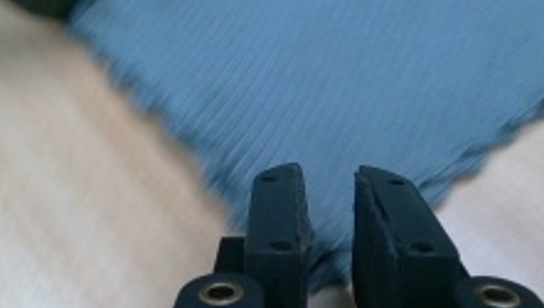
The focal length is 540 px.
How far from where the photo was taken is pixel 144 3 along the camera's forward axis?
16.6 centimetres

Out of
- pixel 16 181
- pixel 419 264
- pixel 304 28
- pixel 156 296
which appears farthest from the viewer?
pixel 304 28

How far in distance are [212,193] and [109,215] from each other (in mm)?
25

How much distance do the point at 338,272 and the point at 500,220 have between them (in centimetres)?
4.4

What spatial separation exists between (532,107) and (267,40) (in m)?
0.073

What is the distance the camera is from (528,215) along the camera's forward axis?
0.122 m

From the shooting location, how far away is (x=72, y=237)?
0.125m

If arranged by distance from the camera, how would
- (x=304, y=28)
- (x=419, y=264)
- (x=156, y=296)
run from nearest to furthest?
(x=419, y=264)
(x=156, y=296)
(x=304, y=28)

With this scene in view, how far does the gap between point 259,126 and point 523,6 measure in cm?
9.0

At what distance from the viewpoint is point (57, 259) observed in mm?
122

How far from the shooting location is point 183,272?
11.9 centimetres

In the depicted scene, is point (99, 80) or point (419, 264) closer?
point (419, 264)

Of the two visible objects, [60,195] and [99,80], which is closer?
[60,195]

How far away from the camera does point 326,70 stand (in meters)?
0.145

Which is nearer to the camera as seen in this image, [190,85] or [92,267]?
[92,267]

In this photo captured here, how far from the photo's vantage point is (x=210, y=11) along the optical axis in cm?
16.4

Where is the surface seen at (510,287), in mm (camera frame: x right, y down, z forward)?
(31, 17, 68)

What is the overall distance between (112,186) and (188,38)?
5.1 cm

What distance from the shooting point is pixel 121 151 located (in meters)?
0.139

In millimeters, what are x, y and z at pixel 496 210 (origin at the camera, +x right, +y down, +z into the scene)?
(53, 13, 123)

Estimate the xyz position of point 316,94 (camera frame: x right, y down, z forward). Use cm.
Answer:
(1.1, -1.5, 13.8)

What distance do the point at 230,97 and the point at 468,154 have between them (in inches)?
2.43

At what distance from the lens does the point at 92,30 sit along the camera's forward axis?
0.535ft
